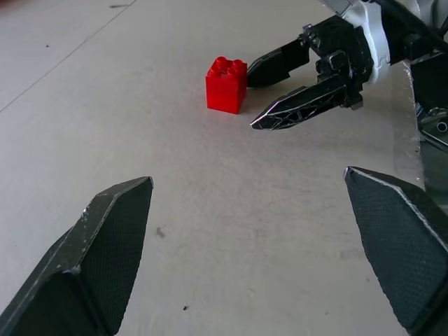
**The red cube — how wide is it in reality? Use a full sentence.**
To fit around the red cube, the fingers should spread 0.040 m.

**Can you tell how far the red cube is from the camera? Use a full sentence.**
From the viewpoint of this photo, the red cube is 0.249 m away.

